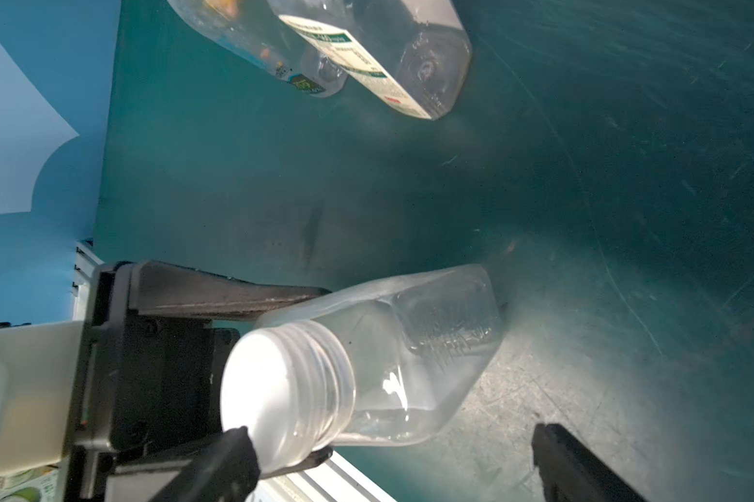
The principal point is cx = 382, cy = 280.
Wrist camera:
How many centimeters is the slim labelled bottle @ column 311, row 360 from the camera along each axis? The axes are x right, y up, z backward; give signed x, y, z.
(-2.3, -2.8, -9.9)
